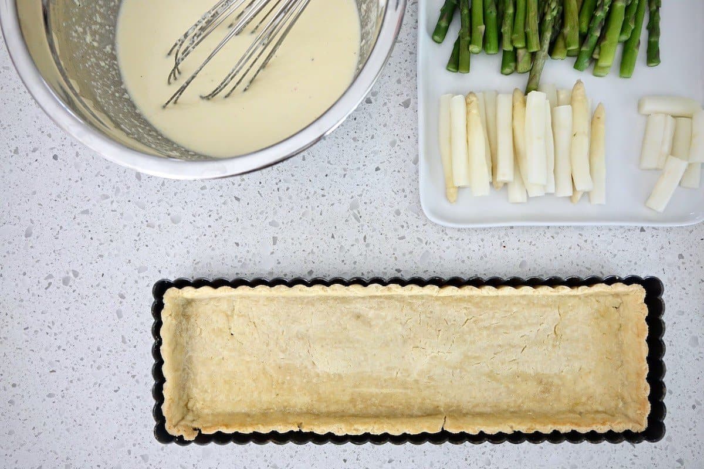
<question>The baked pastry crust — how wide is it in reality?</question>
<answer>3.9 inches</answer>
<question>If I set the cut white asparagus piece located at [581, 139] beside the baked pastry crust, which one is bigger?</question>
<answer>the baked pastry crust</answer>
<question>Width across the cut white asparagus piece located at [581, 139], please.</question>
<answer>0.4 inches</answer>
<question>The baked pastry crust located at [404, 360] to the cut white asparagus piece located at [581, 139], how far?</question>
<answer>7.7 inches</answer>
<question>Camera distance of the cut white asparagus piece located at [581, 139]?</question>
<answer>17.8 inches</answer>
